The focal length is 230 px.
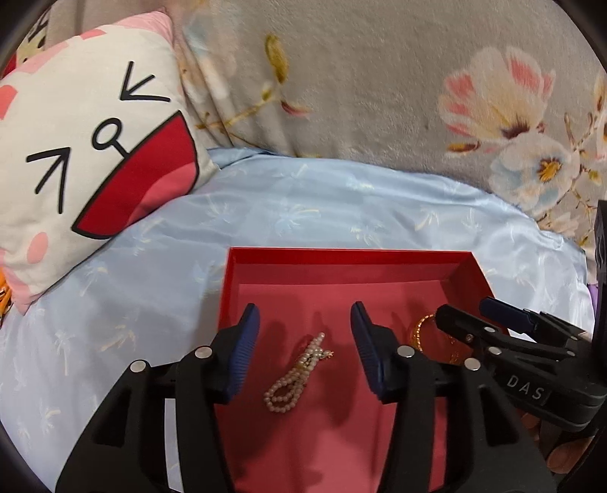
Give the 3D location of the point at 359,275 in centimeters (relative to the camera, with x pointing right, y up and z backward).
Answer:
(5.1, -2.7, -21.1)

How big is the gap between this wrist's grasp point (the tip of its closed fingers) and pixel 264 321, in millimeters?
70

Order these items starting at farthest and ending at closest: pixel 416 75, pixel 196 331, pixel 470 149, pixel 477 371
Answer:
pixel 470 149 > pixel 416 75 > pixel 196 331 > pixel 477 371

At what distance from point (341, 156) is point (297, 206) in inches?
5.47

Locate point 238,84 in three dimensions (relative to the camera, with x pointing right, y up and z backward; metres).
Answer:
(-0.093, 0.229, -0.264)

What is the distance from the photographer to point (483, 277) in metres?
0.183

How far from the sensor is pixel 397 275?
0.711 ft

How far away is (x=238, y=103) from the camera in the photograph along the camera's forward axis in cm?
28.9

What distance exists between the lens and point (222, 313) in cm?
13.9

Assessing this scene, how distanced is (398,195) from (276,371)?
0.264 meters

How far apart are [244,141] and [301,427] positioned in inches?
14.90

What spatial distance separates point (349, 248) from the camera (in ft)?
0.810

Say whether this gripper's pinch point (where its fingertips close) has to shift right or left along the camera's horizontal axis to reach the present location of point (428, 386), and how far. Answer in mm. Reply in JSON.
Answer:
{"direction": "right", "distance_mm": 39}

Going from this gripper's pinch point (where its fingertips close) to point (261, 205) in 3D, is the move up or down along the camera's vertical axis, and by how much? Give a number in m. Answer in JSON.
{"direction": "up", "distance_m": 0.079}

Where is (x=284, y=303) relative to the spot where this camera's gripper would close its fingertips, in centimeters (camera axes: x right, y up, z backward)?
(-1.6, -1.5, -6.9)

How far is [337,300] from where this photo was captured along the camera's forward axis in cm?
20.7

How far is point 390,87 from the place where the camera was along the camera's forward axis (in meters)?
0.233

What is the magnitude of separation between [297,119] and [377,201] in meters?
0.161

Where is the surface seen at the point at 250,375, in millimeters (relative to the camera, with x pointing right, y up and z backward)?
(-40, -97, -154)

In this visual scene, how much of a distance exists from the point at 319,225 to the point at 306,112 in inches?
6.61

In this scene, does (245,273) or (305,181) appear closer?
(245,273)

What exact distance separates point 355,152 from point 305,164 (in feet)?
0.270

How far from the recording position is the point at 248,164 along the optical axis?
1.044 feet

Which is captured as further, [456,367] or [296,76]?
[296,76]

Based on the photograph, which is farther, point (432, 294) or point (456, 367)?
point (432, 294)

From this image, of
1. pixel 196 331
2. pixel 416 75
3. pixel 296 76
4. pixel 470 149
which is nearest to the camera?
pixel 196 331

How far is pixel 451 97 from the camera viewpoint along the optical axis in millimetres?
213
